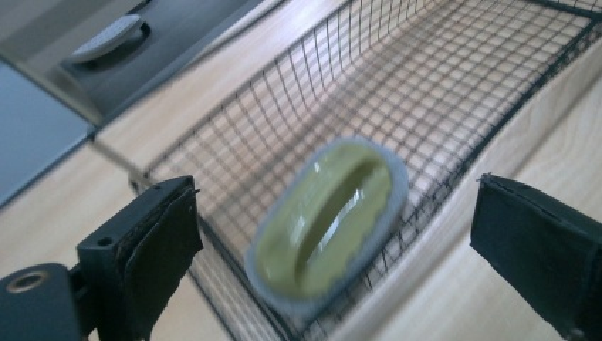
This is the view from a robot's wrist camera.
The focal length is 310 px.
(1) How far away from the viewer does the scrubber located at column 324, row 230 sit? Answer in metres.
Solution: 0.192m, roughly.
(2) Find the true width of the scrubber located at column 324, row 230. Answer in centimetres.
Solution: I'd say 6.9cm.
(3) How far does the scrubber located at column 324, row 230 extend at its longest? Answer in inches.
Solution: I make the scrubber located at column 324, row 230 about 5.3in.
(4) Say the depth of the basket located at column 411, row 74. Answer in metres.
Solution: Estimated at 0.281m.
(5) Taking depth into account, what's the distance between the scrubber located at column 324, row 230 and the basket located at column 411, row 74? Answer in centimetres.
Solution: It comes to 17.6cm.
